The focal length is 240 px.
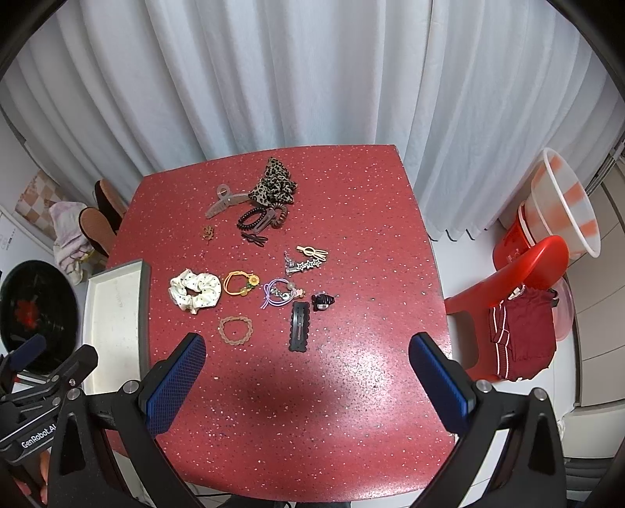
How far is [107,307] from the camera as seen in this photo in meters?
0.417

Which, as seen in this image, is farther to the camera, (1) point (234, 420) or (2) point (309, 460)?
(1) point (234, 420)

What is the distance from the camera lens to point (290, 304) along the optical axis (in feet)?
1.315

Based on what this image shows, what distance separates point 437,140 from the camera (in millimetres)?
573

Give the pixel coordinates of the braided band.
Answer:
(235, 330)

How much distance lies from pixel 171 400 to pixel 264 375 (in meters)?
0.305

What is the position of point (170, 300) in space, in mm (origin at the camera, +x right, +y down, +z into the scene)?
(-265, 67, 421)

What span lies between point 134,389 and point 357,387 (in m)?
0.337

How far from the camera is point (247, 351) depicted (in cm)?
37.0

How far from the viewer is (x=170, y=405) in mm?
70

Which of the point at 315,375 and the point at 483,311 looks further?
the point at 483,311

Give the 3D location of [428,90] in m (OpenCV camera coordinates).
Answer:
(0.309, -0.442, 0.429)

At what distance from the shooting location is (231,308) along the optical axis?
0.404 meters

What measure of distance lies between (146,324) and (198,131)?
54.5cm

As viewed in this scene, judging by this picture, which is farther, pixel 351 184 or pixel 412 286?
pixel 351 184

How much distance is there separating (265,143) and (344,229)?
15.32 inches

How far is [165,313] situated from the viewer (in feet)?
1.342

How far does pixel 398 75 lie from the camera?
0.408m
